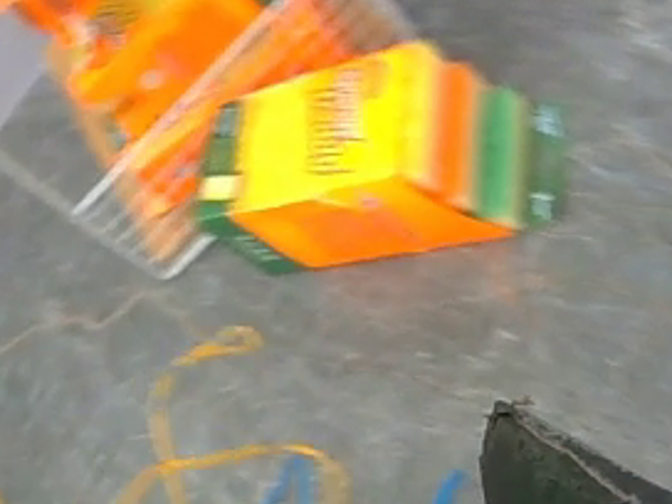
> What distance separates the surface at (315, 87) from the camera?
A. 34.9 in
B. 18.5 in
B
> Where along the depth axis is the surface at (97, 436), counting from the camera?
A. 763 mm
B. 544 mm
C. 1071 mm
B
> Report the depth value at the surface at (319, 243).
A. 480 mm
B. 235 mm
A
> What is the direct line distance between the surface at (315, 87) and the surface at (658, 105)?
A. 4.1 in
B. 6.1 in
B
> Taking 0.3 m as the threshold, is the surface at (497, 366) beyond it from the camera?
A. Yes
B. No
A
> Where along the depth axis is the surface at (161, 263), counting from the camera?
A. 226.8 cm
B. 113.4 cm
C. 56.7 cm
C
